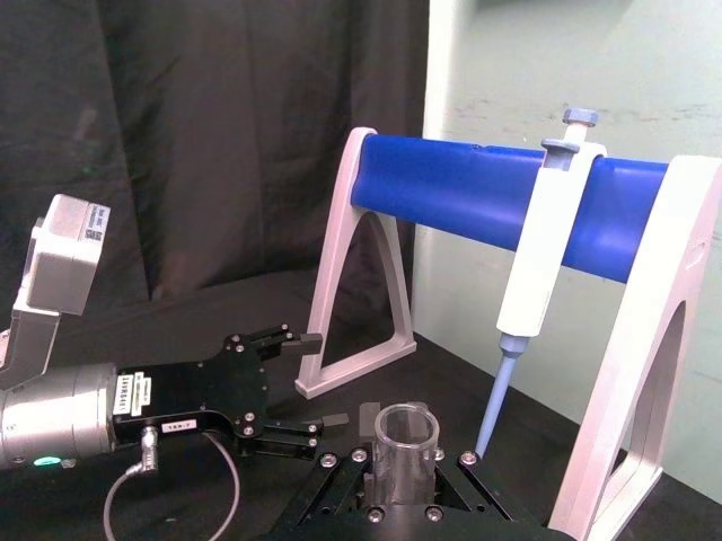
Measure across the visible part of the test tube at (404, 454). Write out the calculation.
Physical size ≈ 1.7 cm
Edge pixels: (373, 454), (434, 454)
Size in pixels = 434 - 373 = 61 px
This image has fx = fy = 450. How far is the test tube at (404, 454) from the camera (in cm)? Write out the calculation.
Distance from the camera = focal length × physical size / size in pixels = 450 × 1.7 / 61 = 12.5 cm
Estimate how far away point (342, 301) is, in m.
0.71
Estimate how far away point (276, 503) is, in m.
0.36
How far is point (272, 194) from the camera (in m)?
0.77
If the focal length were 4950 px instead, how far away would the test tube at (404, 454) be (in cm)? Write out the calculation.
Distance from the camera = focal length × physical size / size in pixels = 4950 × 1.7 / 61 = 138.0 cm
